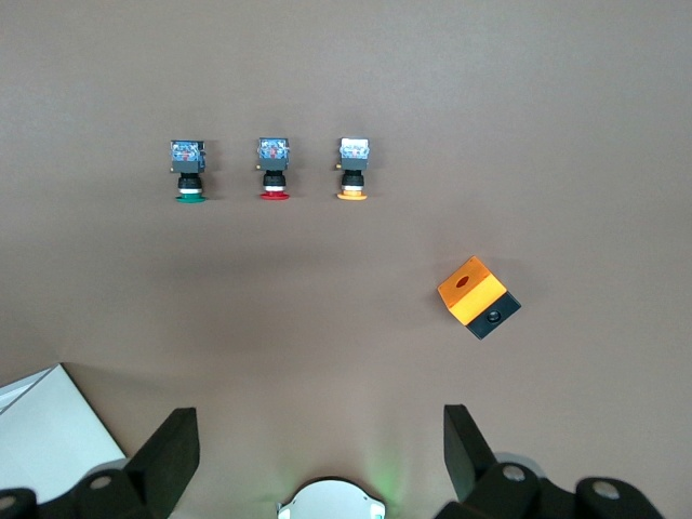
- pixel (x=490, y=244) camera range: 58.8 centimeters.
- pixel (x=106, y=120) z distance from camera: 52.9 centimeters.
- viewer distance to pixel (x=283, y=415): 68.2 centimeters.
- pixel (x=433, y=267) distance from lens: 59.9 centimeters.
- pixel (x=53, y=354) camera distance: 63.8 centimeters.
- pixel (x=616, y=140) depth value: 54.2 centimeters.
